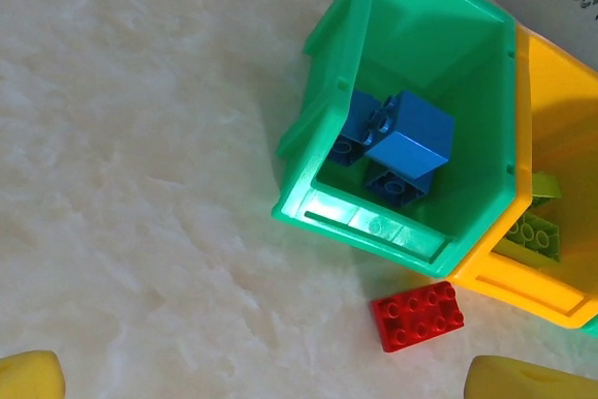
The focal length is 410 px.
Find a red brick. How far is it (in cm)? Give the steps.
Pixel: (416, 315)
Edges: (409, 291), (425, 340)
Apparent size = sqrt((425 - 409)^2 + (340 - 291)^2) = 52 px
Physical size ≈ 3.1 cm
Depth = focal length * physical size / apparent size = 410 * 3.1 / 52 = 24.4 cm
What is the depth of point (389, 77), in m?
0.32
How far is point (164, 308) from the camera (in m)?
0.22
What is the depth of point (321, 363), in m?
0.24
